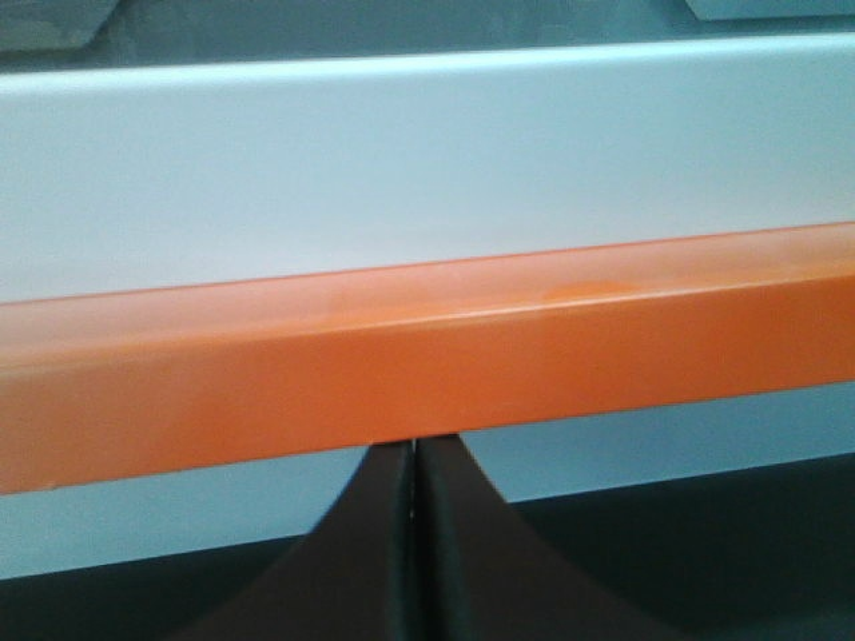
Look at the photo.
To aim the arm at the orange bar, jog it 0.1 inches left and 0.8 inches up.
